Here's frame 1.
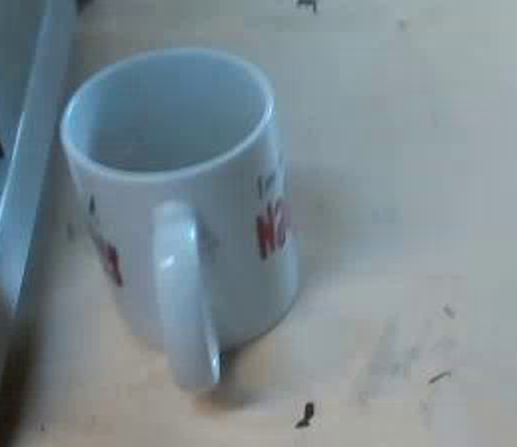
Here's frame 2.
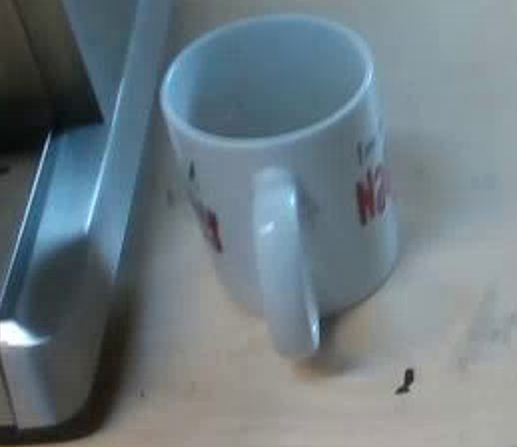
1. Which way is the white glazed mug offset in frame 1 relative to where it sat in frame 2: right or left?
left
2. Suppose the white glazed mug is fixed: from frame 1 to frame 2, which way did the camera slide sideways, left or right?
left
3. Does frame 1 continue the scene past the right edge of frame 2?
yes
